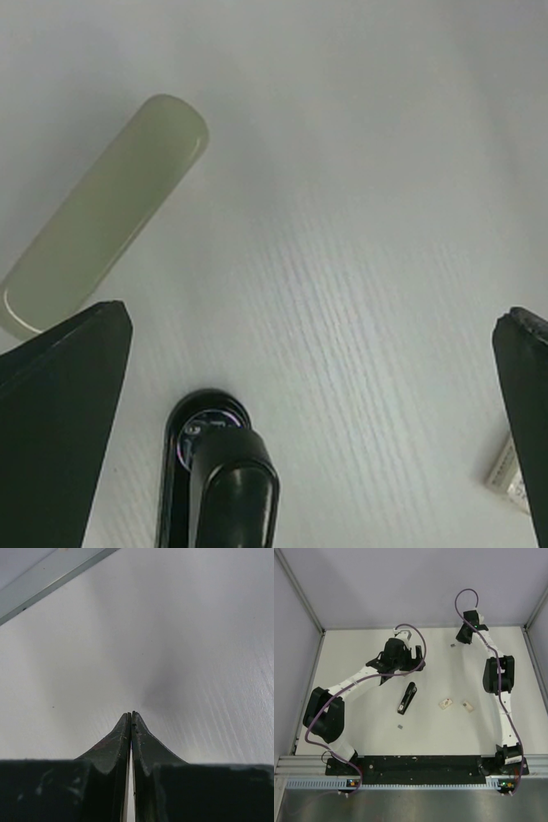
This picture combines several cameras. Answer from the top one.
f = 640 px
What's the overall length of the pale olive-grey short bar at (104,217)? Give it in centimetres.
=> 10.4 cm
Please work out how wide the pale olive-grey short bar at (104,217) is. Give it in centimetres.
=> 2.7 cm
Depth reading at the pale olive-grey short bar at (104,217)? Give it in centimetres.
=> 22.9 cm
